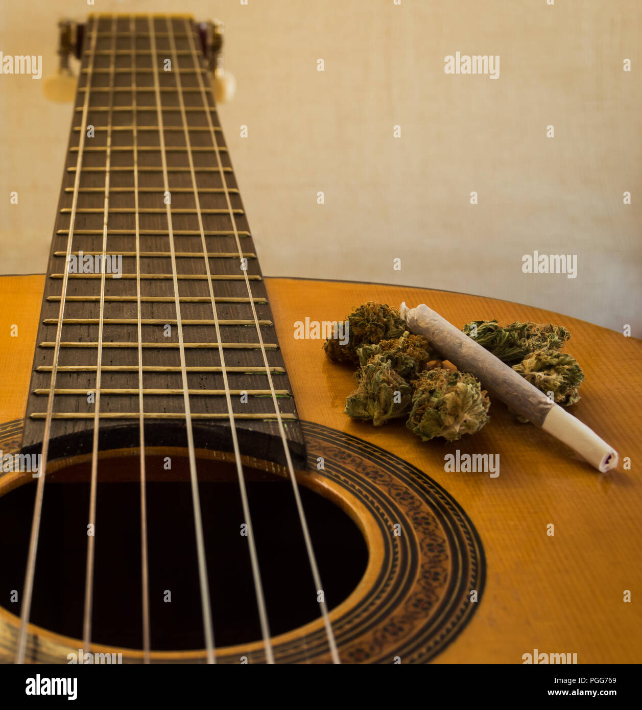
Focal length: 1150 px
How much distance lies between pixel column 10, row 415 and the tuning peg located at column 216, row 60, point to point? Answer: Close to 0.252m.
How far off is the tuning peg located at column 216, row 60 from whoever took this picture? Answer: The camera is 0.528m from the tuning peg located at column 216, row 60.
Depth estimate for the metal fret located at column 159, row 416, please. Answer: 0.316m.
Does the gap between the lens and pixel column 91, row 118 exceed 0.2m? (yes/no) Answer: Yes.
